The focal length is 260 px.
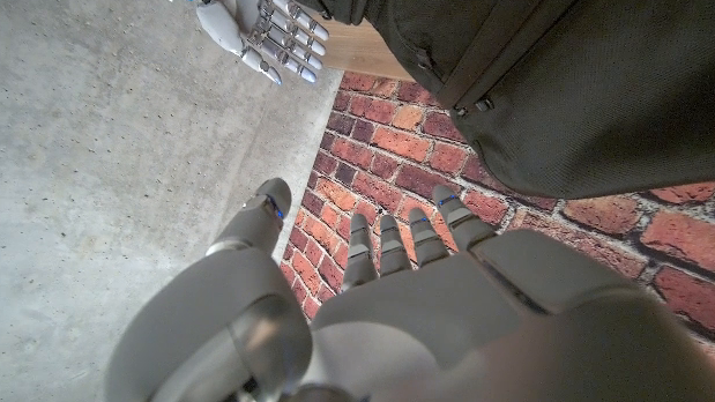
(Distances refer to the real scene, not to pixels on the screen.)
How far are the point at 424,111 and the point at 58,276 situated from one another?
102.6cm

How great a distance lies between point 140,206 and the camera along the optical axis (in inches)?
28.33

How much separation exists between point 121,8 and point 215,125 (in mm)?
290

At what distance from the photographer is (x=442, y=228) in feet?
1.918

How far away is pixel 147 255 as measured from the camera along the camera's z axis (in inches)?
30.26

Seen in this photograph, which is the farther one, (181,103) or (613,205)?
(181,103)

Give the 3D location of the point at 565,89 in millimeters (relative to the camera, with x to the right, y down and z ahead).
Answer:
(127, -63, 159)

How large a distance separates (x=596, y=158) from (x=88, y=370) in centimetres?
123.6

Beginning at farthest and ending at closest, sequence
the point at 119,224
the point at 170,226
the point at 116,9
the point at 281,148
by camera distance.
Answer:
the point at 281,148, the point at 170,226, the point at 119,224, the point at 116,9

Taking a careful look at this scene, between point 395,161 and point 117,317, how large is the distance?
3.073 feet

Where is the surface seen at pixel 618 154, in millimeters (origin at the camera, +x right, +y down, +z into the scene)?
(156, -26, 155)

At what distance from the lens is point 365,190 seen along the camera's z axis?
77.7 cm

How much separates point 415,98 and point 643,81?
0.625 meters

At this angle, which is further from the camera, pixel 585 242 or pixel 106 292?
pixel 106 292

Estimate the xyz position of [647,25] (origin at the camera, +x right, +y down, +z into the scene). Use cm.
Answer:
(12.8, -7.1, 11.6)

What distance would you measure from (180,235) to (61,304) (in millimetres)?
304

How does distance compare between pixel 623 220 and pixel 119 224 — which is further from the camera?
pixel 119 224

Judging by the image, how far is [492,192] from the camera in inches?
20.93

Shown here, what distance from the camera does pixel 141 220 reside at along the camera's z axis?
73.2 cm

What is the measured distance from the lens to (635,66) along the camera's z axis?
0.127 m

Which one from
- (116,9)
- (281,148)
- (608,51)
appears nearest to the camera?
(608,51)

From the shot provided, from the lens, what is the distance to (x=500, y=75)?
193 millimetres

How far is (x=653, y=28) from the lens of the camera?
0.115m
